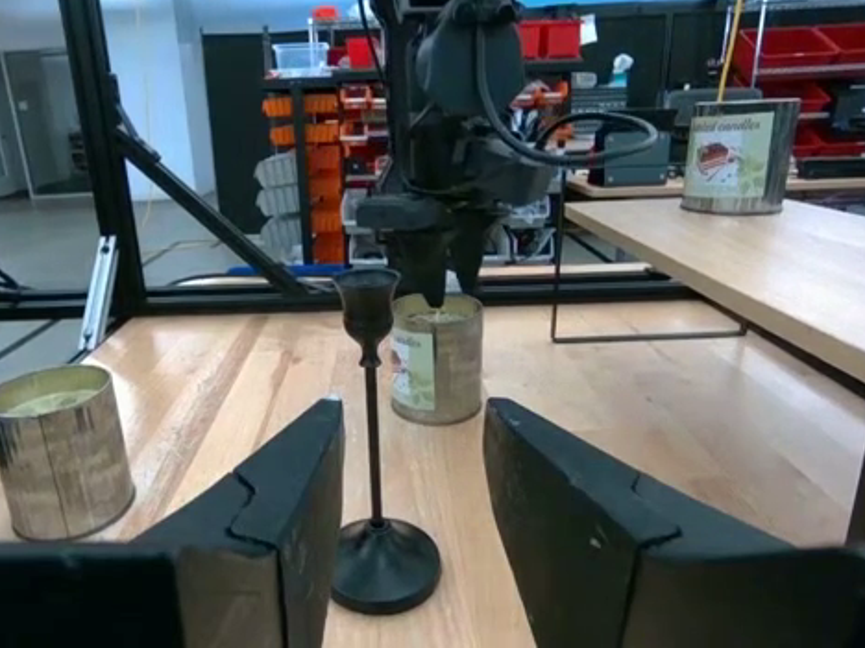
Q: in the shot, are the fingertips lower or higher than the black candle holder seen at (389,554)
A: higher
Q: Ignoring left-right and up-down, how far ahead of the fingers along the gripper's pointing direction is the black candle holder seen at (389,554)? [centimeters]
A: 16.2cm
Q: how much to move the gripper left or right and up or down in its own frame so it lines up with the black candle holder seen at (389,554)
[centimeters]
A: 0.8cm to the right, 17.7cm down
